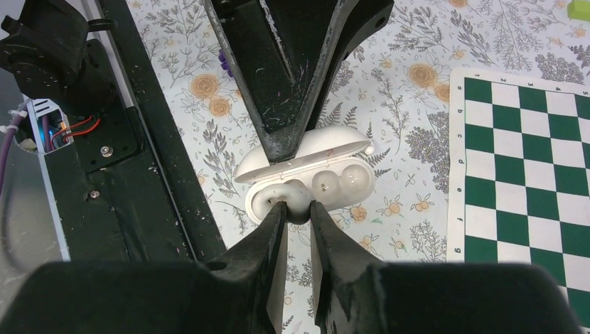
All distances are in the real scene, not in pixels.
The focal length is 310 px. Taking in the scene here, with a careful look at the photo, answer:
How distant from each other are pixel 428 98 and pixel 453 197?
0.456 feet

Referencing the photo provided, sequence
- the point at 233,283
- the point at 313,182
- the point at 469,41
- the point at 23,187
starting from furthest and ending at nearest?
the point at 469,41 > the point at 23,187 > the point at 313,182 > the point at 233,283

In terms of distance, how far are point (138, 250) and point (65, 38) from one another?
9.07 inches

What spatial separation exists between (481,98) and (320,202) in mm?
384

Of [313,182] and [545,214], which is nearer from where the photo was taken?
[313,182]

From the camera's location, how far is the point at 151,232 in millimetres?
354

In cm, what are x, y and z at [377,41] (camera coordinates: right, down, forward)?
(12.1, -18.4, 44.9)

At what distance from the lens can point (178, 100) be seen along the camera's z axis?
0.417m

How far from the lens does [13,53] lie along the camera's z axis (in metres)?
0.283

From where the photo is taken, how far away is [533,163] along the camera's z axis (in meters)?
0.380

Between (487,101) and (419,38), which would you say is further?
(419,38)

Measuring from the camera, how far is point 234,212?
0.363 m

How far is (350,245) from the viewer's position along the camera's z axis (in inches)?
3.53

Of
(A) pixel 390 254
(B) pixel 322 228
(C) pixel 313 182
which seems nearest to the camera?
(B) pixel 322 228

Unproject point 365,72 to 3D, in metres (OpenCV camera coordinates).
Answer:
(0.098, -0.132, 0.430)

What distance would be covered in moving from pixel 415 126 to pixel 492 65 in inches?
6.28

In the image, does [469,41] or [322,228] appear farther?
[469,41]

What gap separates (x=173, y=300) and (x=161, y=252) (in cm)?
35.4

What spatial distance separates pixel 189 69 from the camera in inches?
17.11

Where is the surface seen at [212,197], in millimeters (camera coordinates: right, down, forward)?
(-98, 36, 370)

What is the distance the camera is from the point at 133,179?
1.237 ft

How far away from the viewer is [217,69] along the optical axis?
434mm

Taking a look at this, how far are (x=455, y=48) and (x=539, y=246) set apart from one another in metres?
0.287
